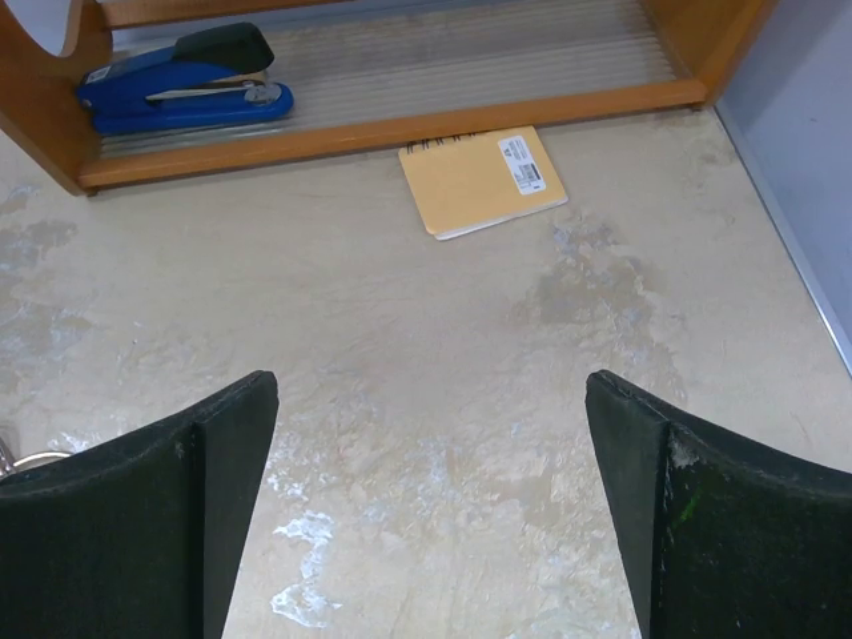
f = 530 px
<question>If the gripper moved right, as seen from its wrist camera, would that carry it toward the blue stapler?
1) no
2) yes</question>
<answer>1</answer>
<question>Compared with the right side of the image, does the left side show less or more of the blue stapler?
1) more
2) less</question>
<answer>1</answer>
